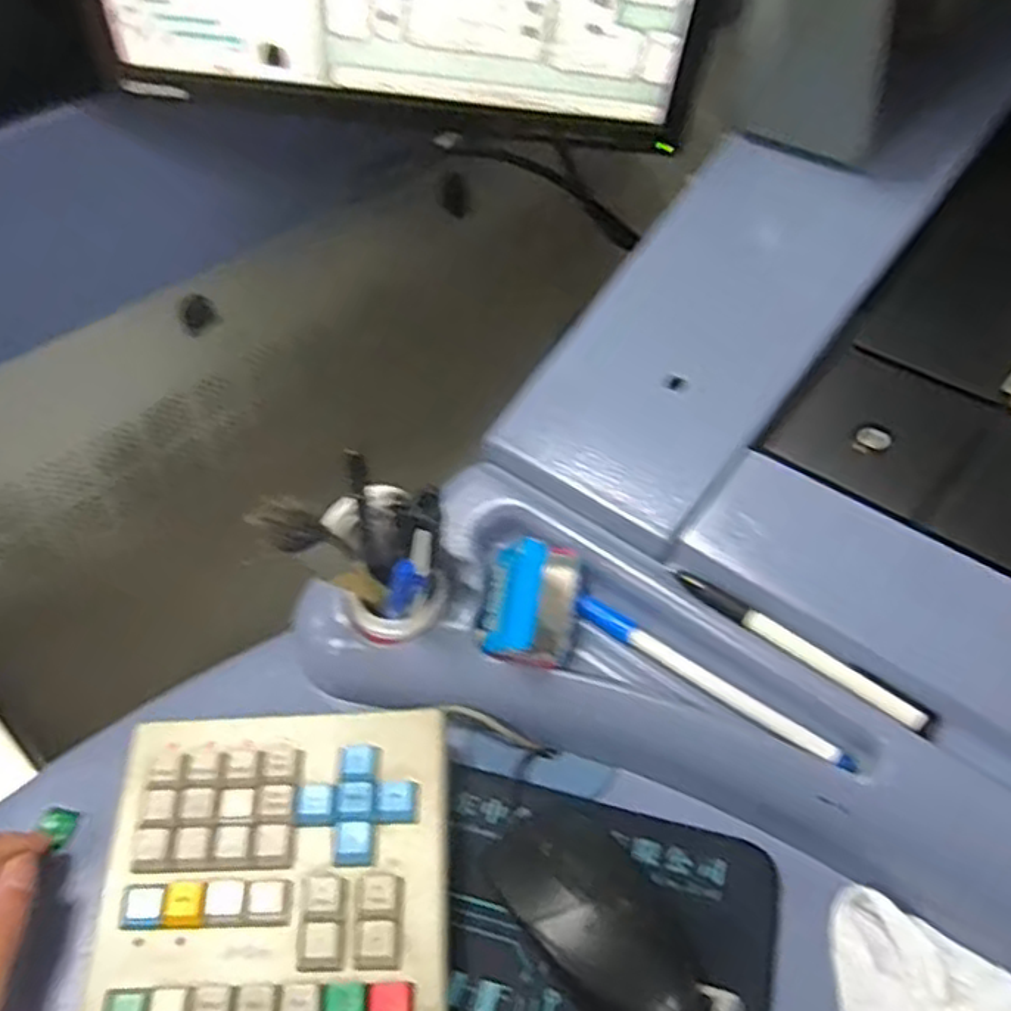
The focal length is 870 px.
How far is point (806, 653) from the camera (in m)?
0.402
